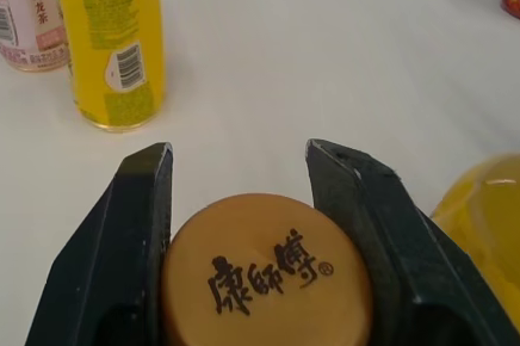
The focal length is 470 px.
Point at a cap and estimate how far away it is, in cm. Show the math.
Location: (266, 292)
Edge pixels: (161, 295), (370, 295)
Size in pixels = 370 - 161 = 209 px
Actual size ≈ 2.9 cm
Depth = focal length · actual size / size in pixels = 470 · 2.9 / 209 = 6.5 cm
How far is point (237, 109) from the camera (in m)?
0.314
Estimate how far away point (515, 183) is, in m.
0.111
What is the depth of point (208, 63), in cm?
35.1
